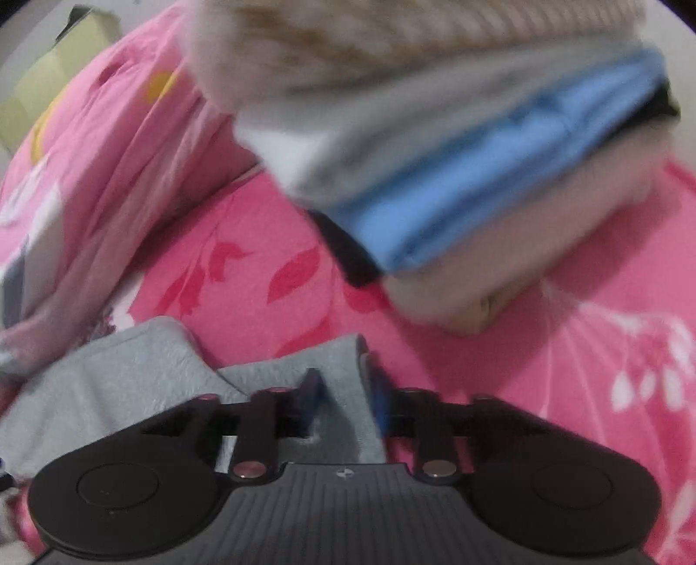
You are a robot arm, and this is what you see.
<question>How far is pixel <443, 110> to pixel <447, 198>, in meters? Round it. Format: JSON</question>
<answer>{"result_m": 0.03}</answer>
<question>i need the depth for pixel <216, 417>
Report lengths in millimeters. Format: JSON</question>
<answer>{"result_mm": 82}</answer>
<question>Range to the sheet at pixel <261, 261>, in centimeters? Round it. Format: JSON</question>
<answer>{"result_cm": 28}</answer>
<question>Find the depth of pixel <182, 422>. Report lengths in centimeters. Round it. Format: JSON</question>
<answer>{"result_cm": 8}</answer>
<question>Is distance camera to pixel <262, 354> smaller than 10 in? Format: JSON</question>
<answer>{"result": true}</answer>
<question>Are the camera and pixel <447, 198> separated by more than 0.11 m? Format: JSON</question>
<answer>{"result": false}</answer>
